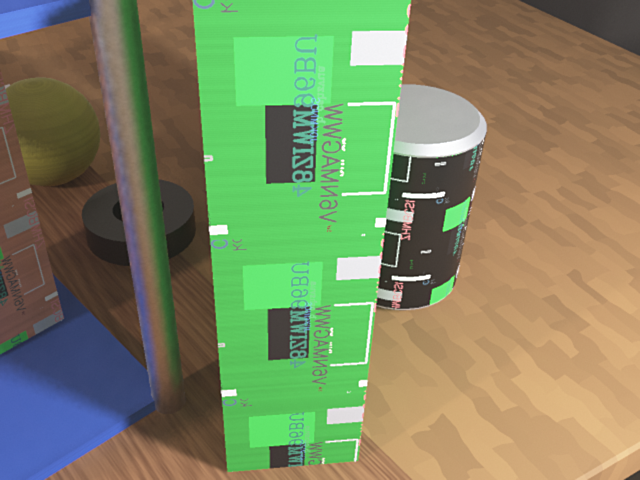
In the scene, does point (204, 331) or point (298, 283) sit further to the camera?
point (204, 331)

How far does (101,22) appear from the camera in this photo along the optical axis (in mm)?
228

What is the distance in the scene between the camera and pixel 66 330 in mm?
379

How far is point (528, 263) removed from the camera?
450mm

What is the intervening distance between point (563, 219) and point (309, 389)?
27.1cm

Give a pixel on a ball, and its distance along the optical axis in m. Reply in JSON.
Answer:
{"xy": [53, 129], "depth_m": 0.453}

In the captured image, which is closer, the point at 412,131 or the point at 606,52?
the point at 412,131

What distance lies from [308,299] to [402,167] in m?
0.113

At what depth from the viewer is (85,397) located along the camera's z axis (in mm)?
344

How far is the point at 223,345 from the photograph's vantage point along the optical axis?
0.272 meters

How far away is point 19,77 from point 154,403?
1.339 ft

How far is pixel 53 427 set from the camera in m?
0.330

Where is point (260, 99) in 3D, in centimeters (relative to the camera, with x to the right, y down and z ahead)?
(-1.8, -4.2, 21.1)

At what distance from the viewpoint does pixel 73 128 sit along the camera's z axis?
18.15 inches

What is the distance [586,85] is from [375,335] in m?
0.395

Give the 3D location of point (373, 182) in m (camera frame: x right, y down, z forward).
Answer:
(0.018, -0.019, 0.234)

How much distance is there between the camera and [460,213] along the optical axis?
0.377 meters
